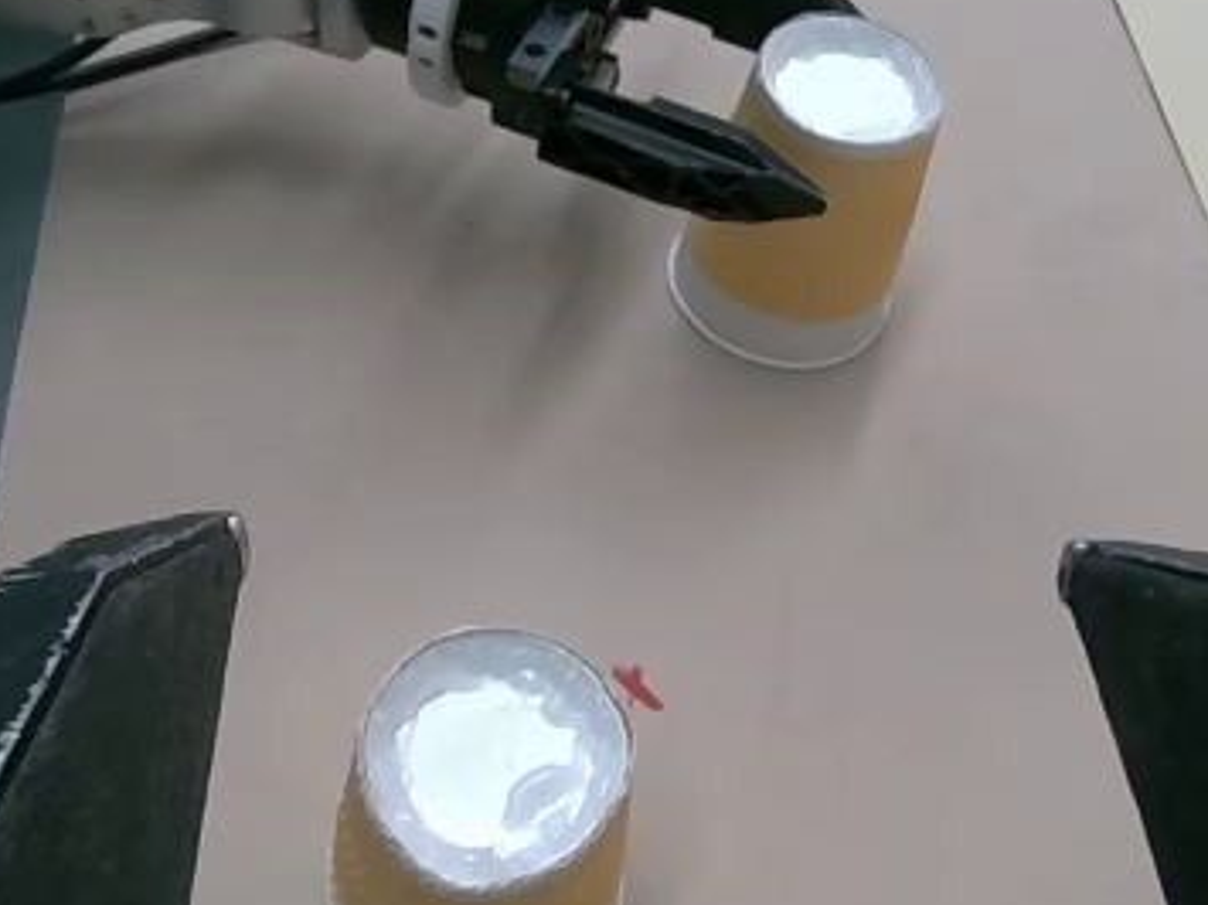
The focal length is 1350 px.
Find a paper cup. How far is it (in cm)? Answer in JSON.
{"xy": [842, 93], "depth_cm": 36.2}
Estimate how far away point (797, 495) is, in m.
0.389
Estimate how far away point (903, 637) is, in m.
0.367
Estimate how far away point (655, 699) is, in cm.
35.0
